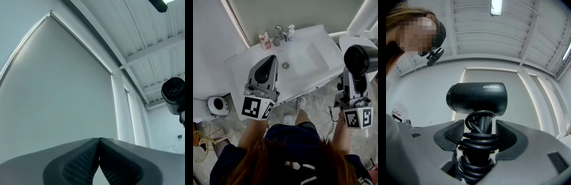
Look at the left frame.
(1) What's the depth of the hair dryer at x=175, y=94 in this frame? Answer in a sentence.
Solution: The hair dryer at x=175, y=94 has a depth from the camera of 18 centimetres.
(2) What depth does the camera see the point at x=175, y=94 at? Tell me briefly.
Solution: The point at x=175, y=94 is at a depth of 18 centimetres.
(3) Work out how far the point at x=144, y=68 is from the camera's viewpoint. Answer in a sentence.
Solution: The distance between the camera and the point at x=144, y=68 comes out to 266 centimetres.
